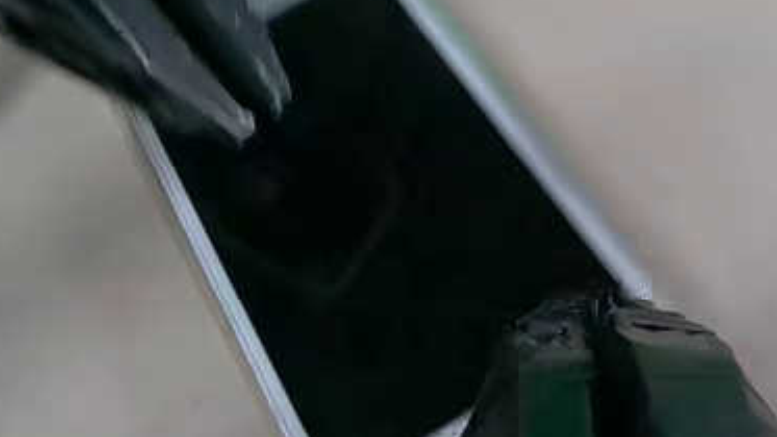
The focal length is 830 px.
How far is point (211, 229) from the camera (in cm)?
13.7
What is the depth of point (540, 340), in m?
0.079
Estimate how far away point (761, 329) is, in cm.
12.1
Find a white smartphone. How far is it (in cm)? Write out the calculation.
Pixel: (390, 223)
Endpoints: (234, 343), (523, 117)
Apparent size = √((523 − 234)² + (343 − 117)²) = 367 px
Real size ≈ 6.1 cm
Distance = focal length × real size / apparent size = 830 × 6.1 / 367 = 13.8 cm
